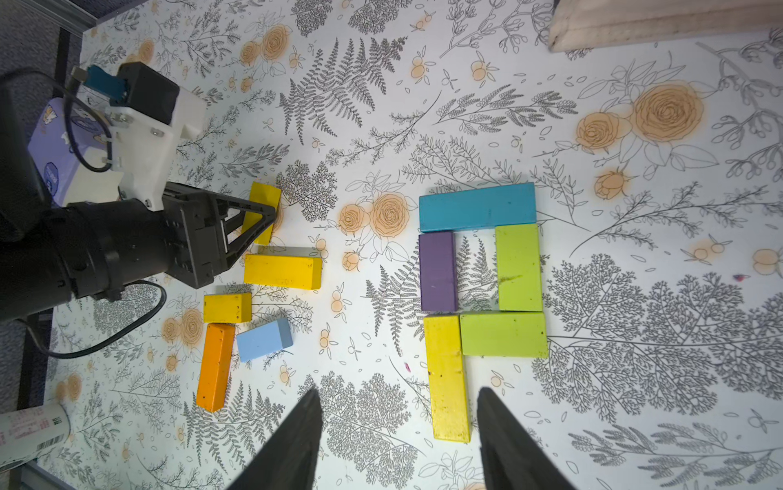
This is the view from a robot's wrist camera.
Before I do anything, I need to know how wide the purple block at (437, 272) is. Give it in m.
0.030

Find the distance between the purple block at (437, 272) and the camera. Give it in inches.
9.0

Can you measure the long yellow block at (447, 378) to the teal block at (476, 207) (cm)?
12.9

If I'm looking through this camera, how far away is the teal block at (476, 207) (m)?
0.219

